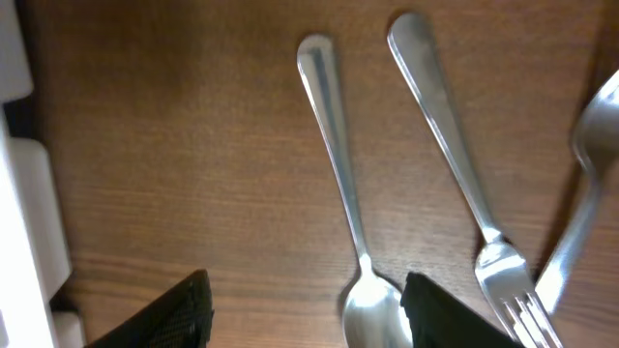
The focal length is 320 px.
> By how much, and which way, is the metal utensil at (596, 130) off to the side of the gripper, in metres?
right by 0.142 meters
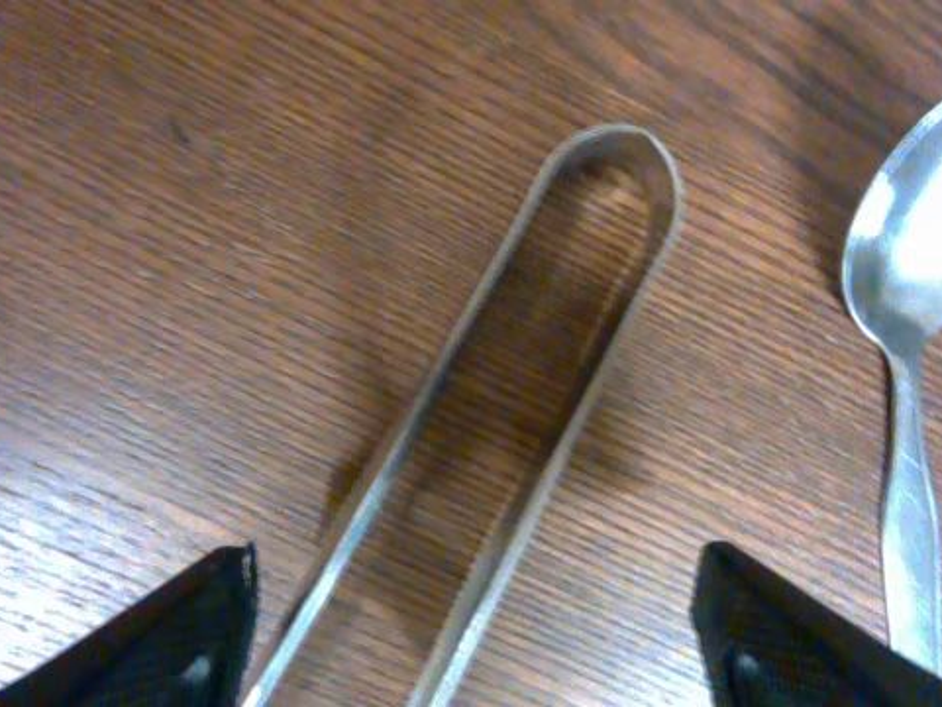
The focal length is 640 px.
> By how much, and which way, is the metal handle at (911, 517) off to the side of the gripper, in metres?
right by 0.080 meters
